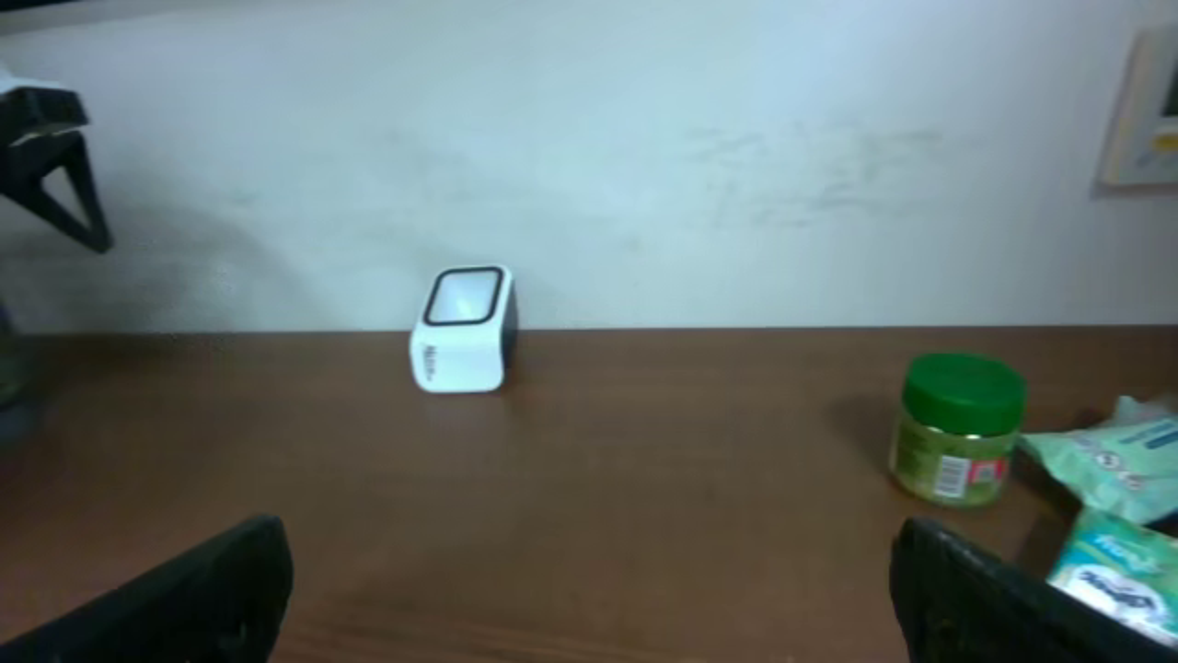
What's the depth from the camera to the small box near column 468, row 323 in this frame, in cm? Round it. 58 cm
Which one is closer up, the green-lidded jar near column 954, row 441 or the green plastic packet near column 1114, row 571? The green plastic packet
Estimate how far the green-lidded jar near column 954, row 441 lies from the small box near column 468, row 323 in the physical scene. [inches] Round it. 16 in
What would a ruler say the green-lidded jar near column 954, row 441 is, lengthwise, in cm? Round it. 10 cm
